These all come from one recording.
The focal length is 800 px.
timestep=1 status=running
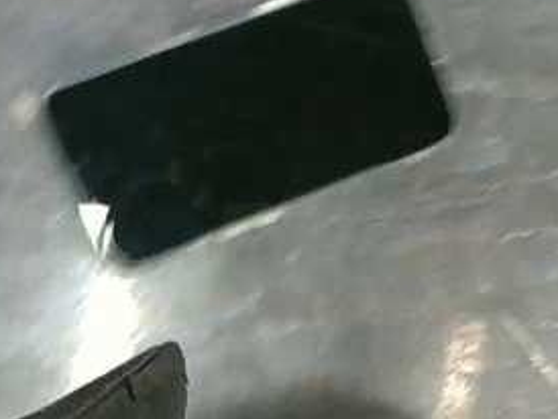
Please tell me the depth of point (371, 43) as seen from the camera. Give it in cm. About 31.2 centimeters.
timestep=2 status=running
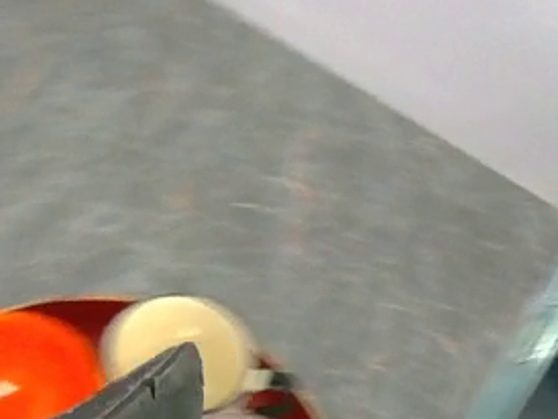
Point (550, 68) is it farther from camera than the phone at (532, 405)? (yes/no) Yes
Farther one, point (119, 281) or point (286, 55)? Point (286, 55), it's more distant.
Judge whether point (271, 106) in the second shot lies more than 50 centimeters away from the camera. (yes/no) Yes
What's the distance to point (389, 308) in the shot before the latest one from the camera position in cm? It's roughly 32.3 centimeters from the lens.
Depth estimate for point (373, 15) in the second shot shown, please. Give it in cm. It's 86.5 centimeters away.
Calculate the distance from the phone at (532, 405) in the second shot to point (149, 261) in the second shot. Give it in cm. Looks like 51.1 centimeters.
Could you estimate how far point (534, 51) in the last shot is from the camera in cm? Maybe 79.0 centimeters.
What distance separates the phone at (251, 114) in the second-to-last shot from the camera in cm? That's 31.1 centimeters.
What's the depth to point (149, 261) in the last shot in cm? It's about 65.2 centimeters away.
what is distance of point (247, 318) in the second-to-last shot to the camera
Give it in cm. Depth: 32.1 centimeters.
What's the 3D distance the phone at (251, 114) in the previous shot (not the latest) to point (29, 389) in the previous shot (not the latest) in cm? About 13.4 centimeters, straight-line.
